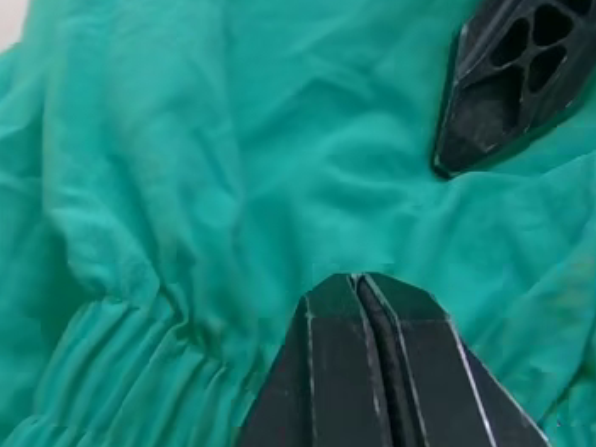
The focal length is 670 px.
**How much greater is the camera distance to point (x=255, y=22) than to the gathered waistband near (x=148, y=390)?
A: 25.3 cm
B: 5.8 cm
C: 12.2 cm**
B: 5.8 cm

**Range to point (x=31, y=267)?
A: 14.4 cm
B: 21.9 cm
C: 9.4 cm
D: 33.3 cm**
C: 9.4 cm

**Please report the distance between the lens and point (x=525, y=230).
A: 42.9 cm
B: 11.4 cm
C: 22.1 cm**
B: 11.4 cm

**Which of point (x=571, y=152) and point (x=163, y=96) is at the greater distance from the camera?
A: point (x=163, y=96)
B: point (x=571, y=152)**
B: point (x=571, y=152)

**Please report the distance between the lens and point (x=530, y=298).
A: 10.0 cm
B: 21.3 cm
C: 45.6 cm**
A: 10.0 cm

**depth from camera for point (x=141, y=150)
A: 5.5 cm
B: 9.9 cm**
B: 9.9 cm

